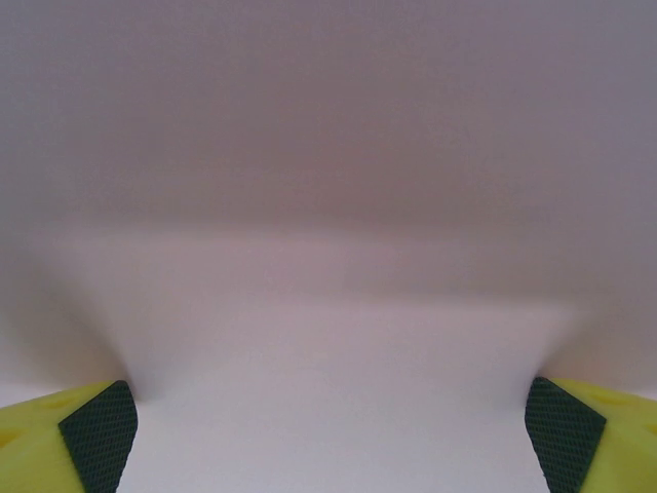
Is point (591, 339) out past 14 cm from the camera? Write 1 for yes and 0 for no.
0
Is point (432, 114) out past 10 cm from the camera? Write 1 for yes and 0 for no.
0
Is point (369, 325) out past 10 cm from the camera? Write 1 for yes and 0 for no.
0
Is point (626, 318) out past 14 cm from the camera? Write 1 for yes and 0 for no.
0
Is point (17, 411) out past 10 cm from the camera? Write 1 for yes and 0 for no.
0
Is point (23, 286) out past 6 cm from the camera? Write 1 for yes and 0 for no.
1
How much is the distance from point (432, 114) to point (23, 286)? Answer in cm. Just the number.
8.5
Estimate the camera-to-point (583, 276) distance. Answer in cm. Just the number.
7.8
